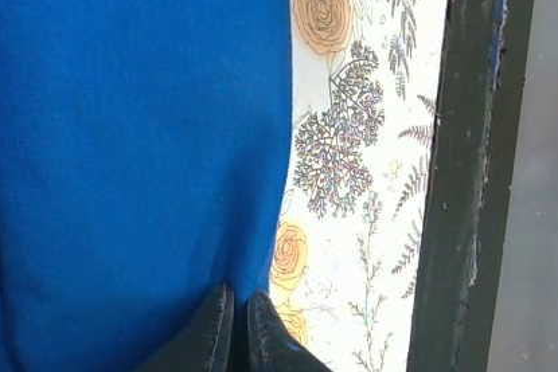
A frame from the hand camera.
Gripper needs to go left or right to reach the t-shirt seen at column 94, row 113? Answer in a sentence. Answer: From the hand's current position, the t-shirt seen at column 94, row 113 is to the left.
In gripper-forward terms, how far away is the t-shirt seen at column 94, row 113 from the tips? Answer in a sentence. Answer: Along the tool axis, the t-shirt seen at column 94, row 113 sits beyond the tool tip by 0.019 metres.
